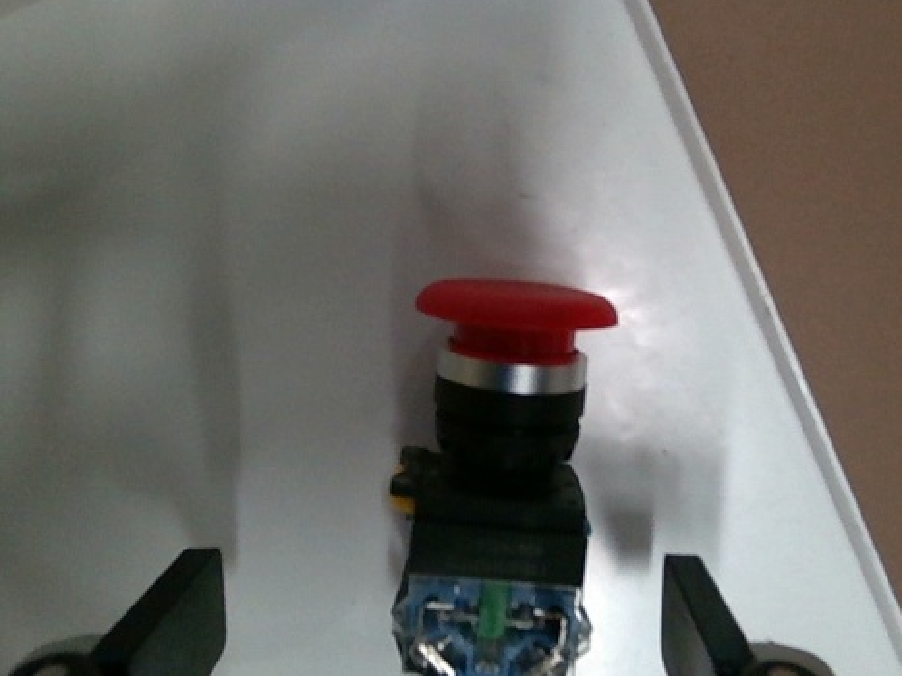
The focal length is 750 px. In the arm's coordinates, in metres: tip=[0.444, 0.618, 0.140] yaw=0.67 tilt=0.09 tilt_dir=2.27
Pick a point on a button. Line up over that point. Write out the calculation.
Button: at (499, 474)
Spot straight below the gripper: (450, 572)
Error right in the picture ≈ 0.012 m
Error up in the picture ≈ 0.026 m
Picture right, in the arm's axes = (cos(yaw), sin(yaw)) = (cos(0.67), sin(0.67)) = (0.784, 0.621)
Picture up, in the arm's axes = (-sin(yaw), cos(yaw)) = (-0.621, 0.784)
Move = error right × picture right + error up × picture up = 0.012 × (0.784, 0.621) + 0.026 × (-0.621, 0.784) = (-0.007, 0.028) m
New position = tip + move = (0.444, 0.618) + (-0.007, 0.028) = (0.437, 0.646) m
Length of the move = √((-0.007)² + 0.028²) = 0.029 m
Lined up already (within 0.02 m)? 0.029 ≥ 0.02, so no
